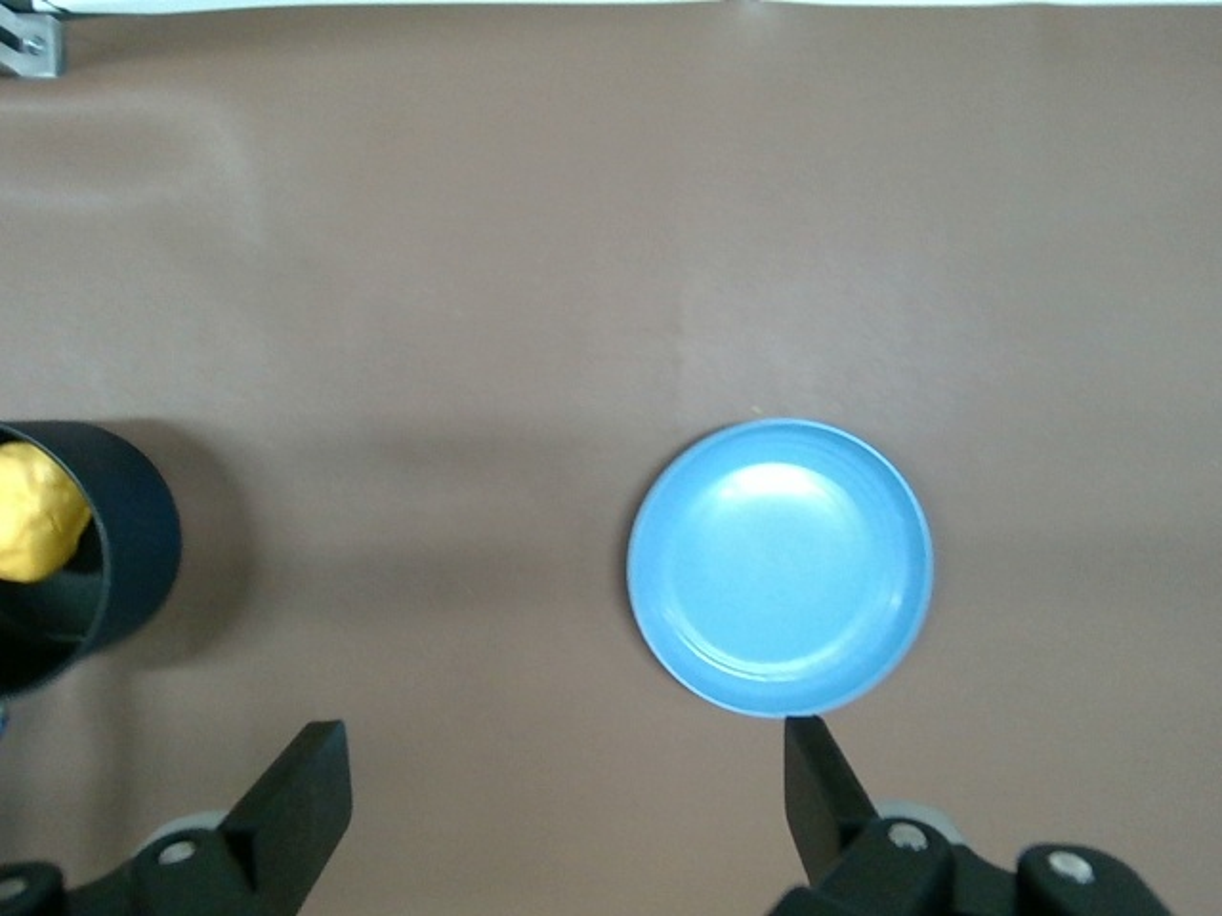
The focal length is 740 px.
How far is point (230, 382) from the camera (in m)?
0.497
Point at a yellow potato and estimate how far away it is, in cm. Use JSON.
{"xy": [44, 510], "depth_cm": 45.4}
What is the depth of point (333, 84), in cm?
48.3
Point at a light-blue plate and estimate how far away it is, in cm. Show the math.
Position in the image: (783, 548)
Edge pixels: (629, 568), (932, 568)
Span in pixels = 932 - 629 = 303 px
Real span ~ 20.0 cm
Distance from the camera = focal length * real span / span in pixels = 740 * 20.0 / 303 = 48.8 cm
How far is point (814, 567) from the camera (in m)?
0.496
